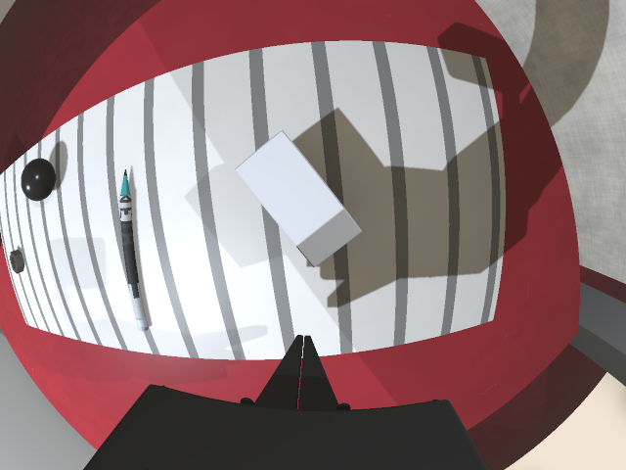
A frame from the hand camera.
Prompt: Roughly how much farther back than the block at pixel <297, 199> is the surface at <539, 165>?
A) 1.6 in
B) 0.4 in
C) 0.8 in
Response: A) 1.6 in

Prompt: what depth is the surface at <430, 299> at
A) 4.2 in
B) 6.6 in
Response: B) 6.6 in

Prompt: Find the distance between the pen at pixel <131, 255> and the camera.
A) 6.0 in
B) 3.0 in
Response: A) 6.0 in

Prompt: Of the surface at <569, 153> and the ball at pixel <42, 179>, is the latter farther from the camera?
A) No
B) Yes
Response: A) No

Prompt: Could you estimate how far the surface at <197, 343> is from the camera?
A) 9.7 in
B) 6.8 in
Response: B) 6.8 in

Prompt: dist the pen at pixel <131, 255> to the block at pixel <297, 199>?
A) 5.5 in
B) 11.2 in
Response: A) 5.5 in

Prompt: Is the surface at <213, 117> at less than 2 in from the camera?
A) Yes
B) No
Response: B) No

